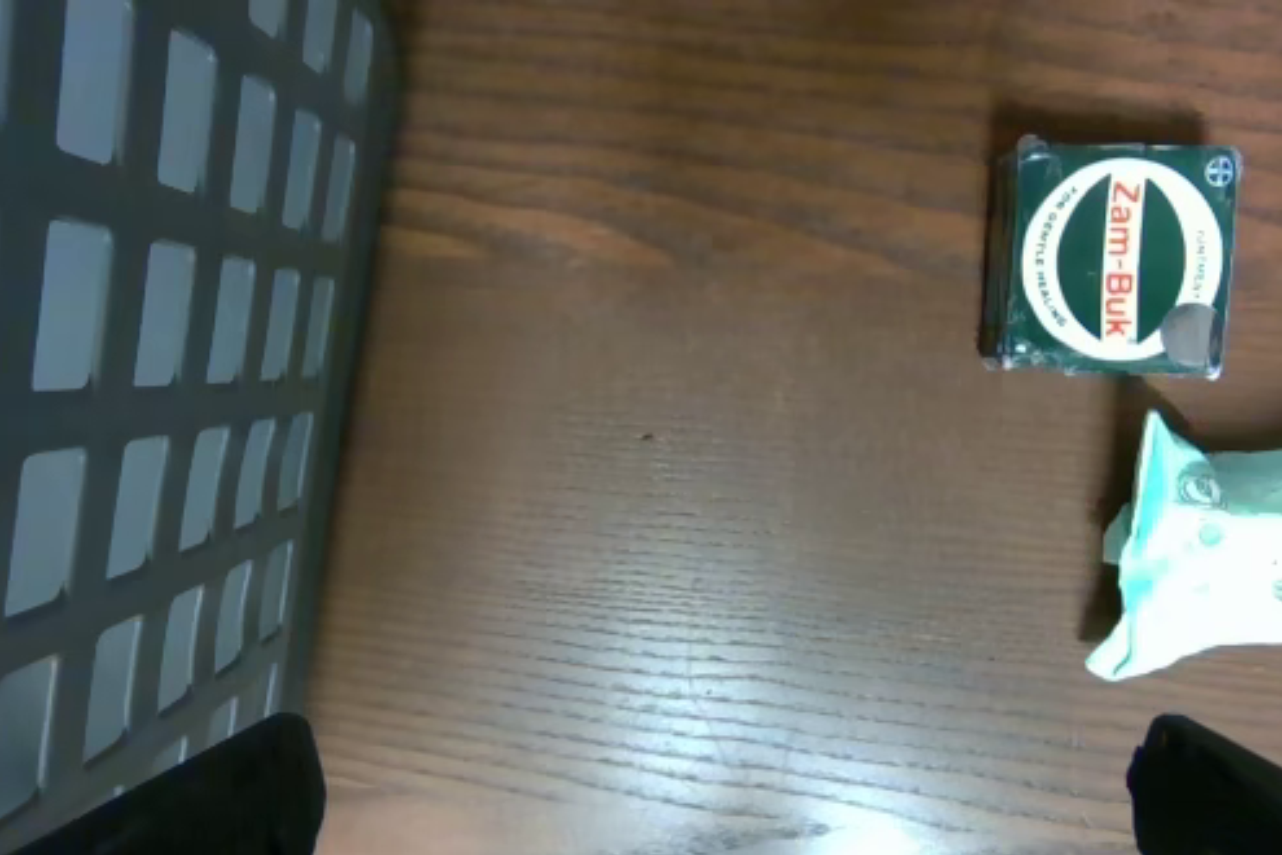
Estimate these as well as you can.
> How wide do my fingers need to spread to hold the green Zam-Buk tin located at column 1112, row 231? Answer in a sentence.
The true width of the green Zam-Buk tin located at column 1112, row 231 is 6.5 cm.
